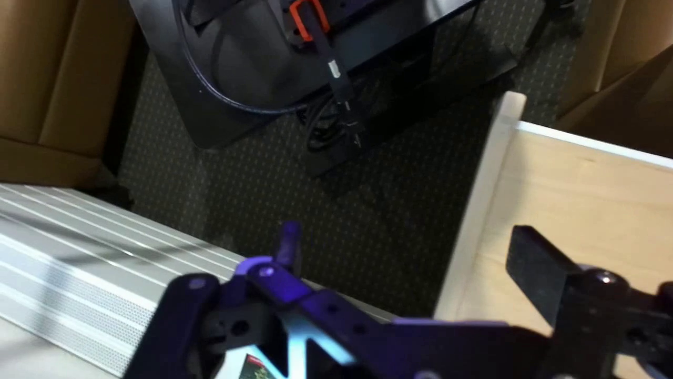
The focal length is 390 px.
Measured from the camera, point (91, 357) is 22.1 in away.
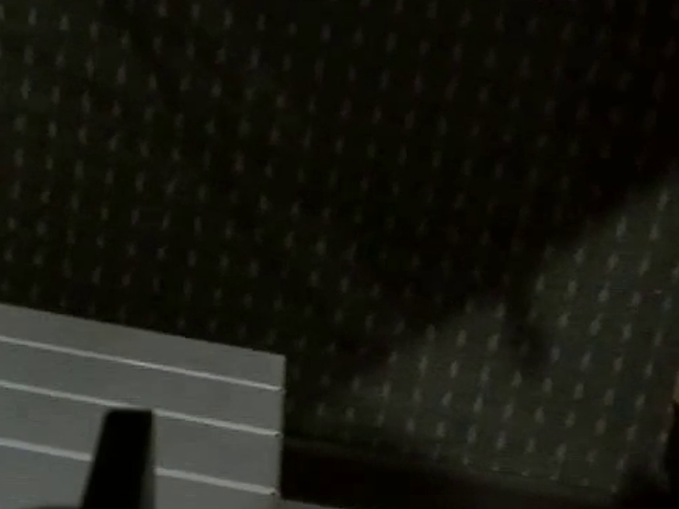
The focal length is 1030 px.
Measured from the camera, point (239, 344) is 34.3 in away.
